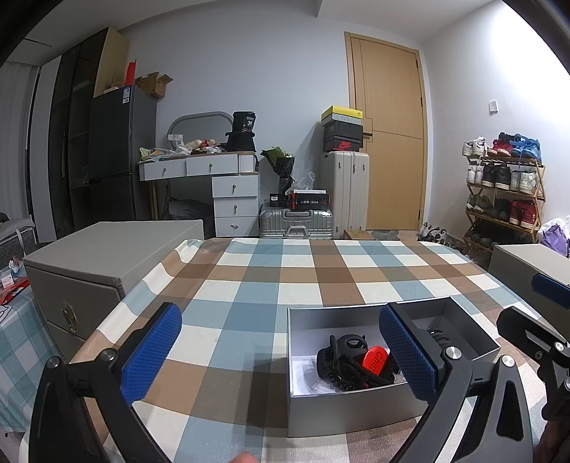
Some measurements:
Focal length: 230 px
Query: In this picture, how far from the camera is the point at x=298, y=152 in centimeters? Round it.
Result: 204 cm.
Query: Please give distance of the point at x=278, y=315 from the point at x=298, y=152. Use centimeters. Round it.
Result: 194 cm.
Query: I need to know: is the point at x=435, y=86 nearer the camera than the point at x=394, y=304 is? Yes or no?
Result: No.
